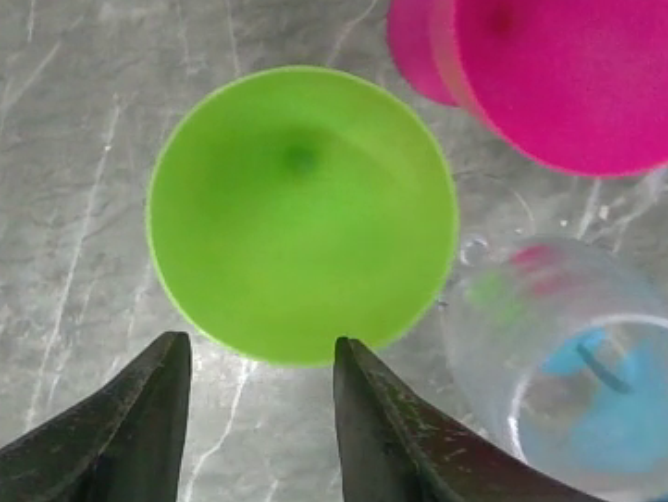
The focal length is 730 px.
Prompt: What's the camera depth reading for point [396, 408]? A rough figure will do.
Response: Around 11 centimeters.

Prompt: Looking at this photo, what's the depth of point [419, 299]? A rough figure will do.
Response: It's about 20 centimeters away.

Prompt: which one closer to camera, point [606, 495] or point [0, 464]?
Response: It looks like point [0, 464] is nearer.

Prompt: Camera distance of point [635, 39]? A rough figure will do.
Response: Around 23 centimeters.

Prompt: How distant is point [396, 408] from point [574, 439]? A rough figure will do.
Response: approx 14 centimeters

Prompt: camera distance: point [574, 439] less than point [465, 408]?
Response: yes

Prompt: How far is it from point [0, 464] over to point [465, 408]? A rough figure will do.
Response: 34 centimeters or so.

